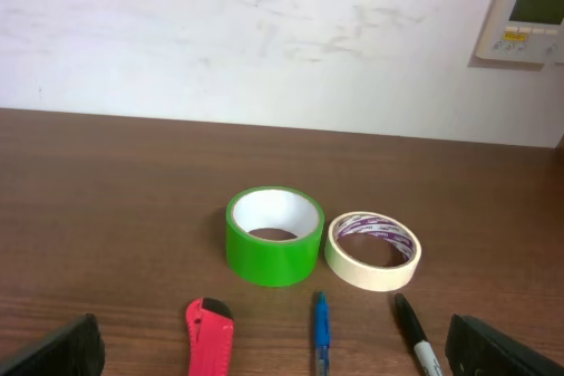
**tool tip to the green tape roll seen at x=274, y=262, distance please
Report lengths in centimeters. Round it.**
Estimated at 21 cm.

**tool tip to the marker seen at x=410, y=327, distance please
Report lengths in centimeters. Round it.**
Estimated at 23 cm.

**tool tip to the blue pen seen at x=321, y=310, distance please
Report lengths in centimeters. Round it.**
Estimated at 21 cm.

